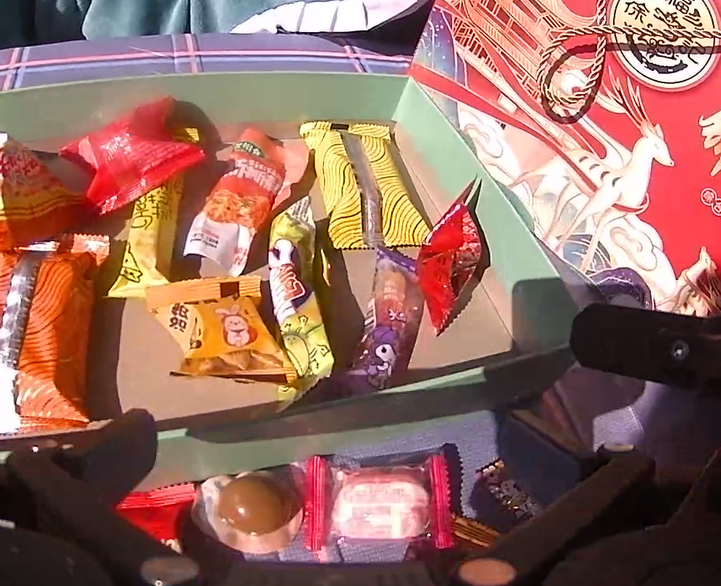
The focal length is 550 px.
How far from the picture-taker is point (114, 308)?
0.258 m

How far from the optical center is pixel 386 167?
35.1cm

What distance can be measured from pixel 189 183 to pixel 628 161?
28.3cm

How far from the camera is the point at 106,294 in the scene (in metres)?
0.261

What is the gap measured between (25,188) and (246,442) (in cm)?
17.5

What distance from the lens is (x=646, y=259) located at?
0.333 metres

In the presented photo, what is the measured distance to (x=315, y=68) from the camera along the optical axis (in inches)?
18.00

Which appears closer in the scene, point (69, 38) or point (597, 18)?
point (597, 18)

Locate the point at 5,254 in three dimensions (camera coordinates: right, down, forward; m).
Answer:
(-0.182, -0.019, 0.236)

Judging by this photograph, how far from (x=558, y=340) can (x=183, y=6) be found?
488 millimetres

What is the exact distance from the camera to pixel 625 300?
35.6 centimetres

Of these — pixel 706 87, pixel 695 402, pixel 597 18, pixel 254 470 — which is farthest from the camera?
pixel 695 402

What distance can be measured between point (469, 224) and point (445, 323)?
0.192ft

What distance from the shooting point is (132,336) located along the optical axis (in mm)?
253

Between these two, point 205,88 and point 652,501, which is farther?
point 205,88

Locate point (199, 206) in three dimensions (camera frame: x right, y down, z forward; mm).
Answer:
(-98, -53, 318)

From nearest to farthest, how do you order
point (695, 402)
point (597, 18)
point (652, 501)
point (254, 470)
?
point (652, 501), point (254, 470), point (597, 18), point (695, 402)

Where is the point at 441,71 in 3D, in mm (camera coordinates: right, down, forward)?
(64, -170, 390)

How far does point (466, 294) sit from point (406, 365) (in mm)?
73

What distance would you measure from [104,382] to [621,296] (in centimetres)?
33.3

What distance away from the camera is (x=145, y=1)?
1.564 feet

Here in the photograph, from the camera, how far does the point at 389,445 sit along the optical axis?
9.96 inches

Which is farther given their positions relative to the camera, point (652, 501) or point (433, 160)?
point (433, 160)
